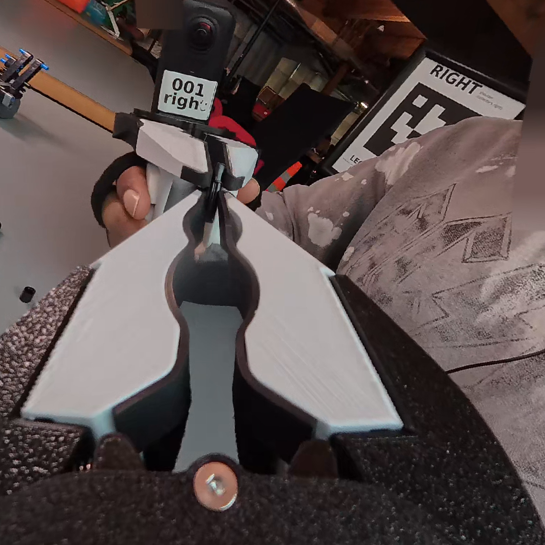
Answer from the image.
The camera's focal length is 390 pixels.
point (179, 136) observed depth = 16.6 centimeters
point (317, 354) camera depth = 7.9 centimeters
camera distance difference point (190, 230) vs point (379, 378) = 3.6 centimeters
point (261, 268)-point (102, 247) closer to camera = Point (261, 268)
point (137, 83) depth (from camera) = 102.2 centimeters
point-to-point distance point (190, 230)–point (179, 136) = 7.5 centimeters
